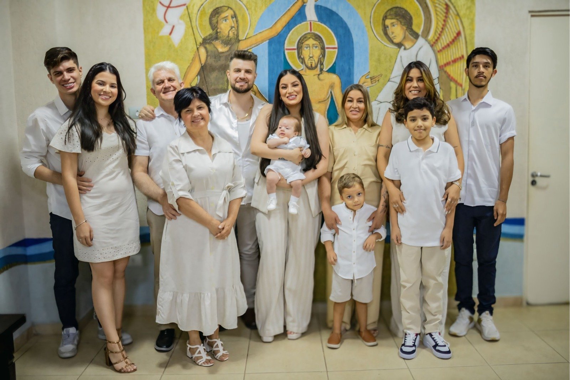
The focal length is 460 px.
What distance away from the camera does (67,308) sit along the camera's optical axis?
10.2 feet

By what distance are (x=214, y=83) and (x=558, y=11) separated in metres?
2.69

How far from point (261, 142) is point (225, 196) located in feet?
1.47

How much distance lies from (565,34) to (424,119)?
172 centimetres

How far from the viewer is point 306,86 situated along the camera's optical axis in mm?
3113

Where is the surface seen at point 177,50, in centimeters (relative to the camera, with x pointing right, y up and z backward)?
(-81, 105, -346)

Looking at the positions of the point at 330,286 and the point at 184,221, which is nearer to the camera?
the point at 184,221

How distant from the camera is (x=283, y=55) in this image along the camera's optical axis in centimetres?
347

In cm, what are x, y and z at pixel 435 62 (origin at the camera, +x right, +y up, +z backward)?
(116, 97, -349)

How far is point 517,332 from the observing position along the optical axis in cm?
331

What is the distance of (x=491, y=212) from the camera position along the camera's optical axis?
318 centimetres

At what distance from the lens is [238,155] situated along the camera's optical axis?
3154mm

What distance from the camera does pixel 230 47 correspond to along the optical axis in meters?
3.47

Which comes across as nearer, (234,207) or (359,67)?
(234,207)

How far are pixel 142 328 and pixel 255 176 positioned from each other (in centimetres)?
146

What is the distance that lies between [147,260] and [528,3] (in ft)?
11.6

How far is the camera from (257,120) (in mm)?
3051

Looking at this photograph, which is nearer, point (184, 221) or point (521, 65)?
point (184, 221)

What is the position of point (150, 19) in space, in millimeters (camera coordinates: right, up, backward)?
(-1011, 1275, -3420)

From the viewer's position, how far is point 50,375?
2801mm

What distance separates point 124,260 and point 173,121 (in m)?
0.96
